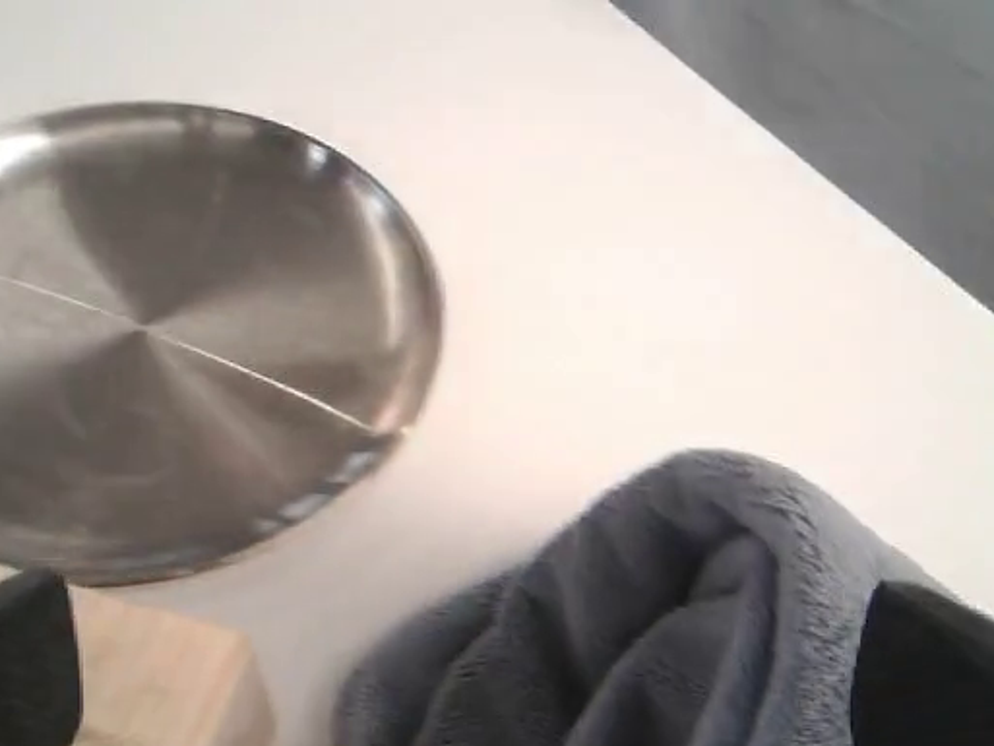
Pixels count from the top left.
(1) Is the towel @ (597, 745) inside 7 centimeters of the manipulator's finger tips? Return a boolean.
Solution: false
